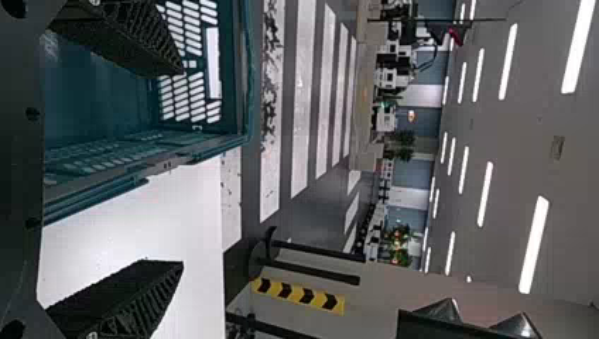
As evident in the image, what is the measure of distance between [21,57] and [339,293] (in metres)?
2.646

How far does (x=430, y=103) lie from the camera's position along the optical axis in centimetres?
1292.5

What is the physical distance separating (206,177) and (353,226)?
27.463 feet

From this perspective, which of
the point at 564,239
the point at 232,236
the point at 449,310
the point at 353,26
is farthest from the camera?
the point at 353,26

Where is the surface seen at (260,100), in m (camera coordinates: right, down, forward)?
(-0.304, -0.524, 2.389)

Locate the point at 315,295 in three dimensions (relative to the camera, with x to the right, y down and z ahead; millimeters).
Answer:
(127, 1013, 2418)

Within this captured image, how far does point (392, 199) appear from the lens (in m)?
13.761

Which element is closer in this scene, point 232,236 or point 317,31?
point 232,236

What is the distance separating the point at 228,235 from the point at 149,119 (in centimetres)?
182.5

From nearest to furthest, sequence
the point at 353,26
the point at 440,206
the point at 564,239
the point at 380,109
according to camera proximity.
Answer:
the point at 564,239 → the point at 353,26 → the point at 380,109 → the point at 440,206

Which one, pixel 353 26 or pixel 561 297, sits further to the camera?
pixel 353 26

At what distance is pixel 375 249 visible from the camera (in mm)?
9291

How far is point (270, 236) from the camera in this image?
112.15 inches

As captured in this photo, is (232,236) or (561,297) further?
(561,297)

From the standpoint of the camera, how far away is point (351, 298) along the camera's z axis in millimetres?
2423

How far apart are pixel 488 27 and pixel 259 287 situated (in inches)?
306.99

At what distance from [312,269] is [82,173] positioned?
2317mm

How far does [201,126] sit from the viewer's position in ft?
1.411

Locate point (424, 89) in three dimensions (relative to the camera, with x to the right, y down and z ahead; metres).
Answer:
(5.296, -3.334, 12.955)

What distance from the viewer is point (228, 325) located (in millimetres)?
2271

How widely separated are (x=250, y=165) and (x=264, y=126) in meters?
0.371

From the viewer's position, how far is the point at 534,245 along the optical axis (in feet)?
11.530

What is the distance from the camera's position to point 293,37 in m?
2.856
